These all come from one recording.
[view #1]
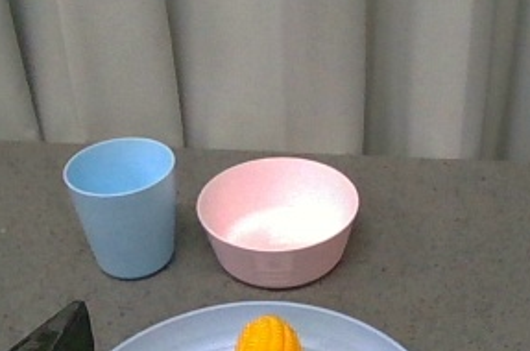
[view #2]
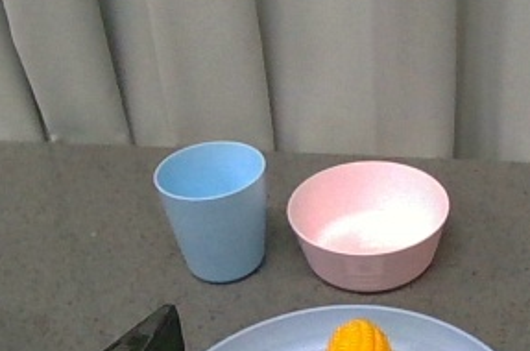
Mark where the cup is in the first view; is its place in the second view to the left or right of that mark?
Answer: right
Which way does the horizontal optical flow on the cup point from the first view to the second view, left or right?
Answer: right
